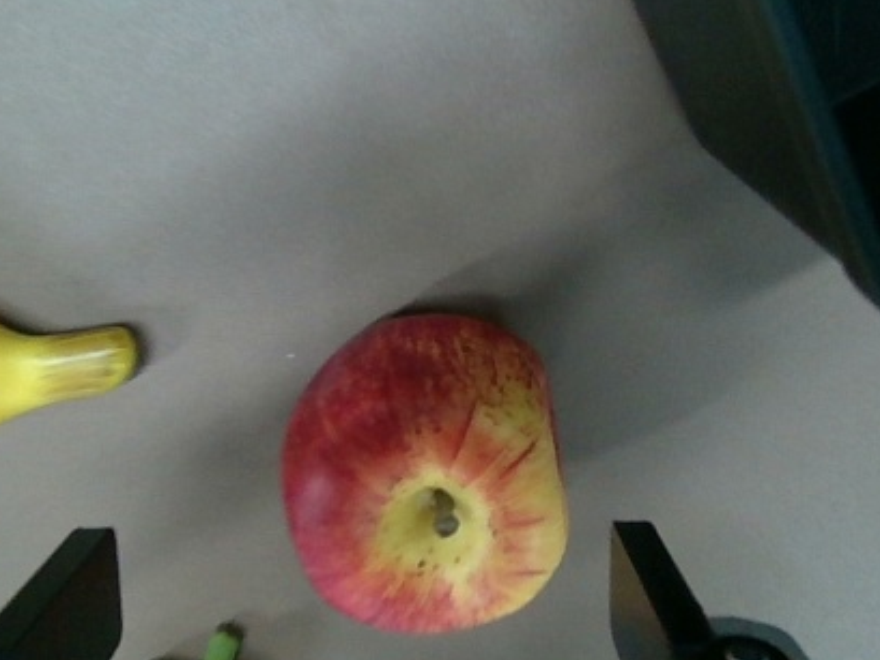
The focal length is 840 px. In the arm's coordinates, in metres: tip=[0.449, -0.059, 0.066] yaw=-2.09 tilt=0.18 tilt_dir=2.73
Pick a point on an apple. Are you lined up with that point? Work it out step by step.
Apple: at (422, 478)
Where the gripper would land: (372, 501)
Gap right in the image ~ 0.011 m
Gap up in the image ~ 0.004 m
Image right, in the arm's axes = (cos(yaw), sin(yaw)) = (cos(-2.09), sin(-2.09)) = (-0.496, -0.868)
Image up, in the arm's axes = (-sin(yaw), cos(yaw)) = (0.868, -0.496)
Move = gap right * image right + gap up * image up = 0.011 * (-0.496, -0.868) + 0.004 * (0.868, -0.496) = (-0.002, -0.012) m
Goal = tip + move = (0.449, -0.059) + (-0.002, -0.012) = (0.447, -0.071) m
Length of the move = sqrt((-0.002)**2 + (-0.012)**2) = 0.012 m
Lined up (within 0.02 m)? 0.012 < 0.02, so yes
